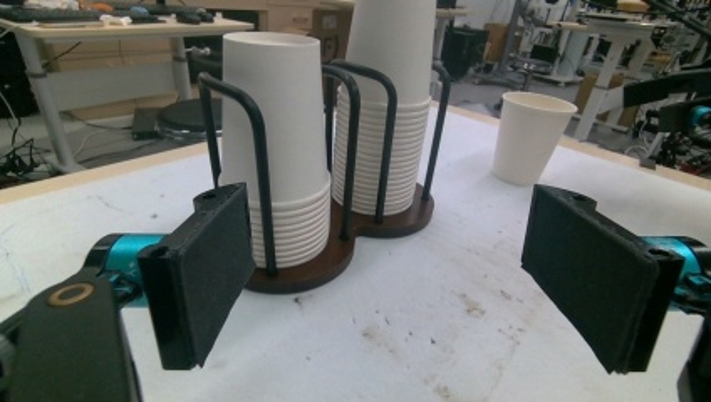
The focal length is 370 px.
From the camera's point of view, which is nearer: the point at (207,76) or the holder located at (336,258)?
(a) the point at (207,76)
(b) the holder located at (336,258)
a
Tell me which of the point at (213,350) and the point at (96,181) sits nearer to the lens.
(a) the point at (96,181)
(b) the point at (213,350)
b
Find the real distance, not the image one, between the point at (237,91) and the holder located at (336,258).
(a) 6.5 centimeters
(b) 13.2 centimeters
b
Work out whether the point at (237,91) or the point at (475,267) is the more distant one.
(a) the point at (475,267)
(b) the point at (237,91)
a
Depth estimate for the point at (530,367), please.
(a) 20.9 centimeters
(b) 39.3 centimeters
a
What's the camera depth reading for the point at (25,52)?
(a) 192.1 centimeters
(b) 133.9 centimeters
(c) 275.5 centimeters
b
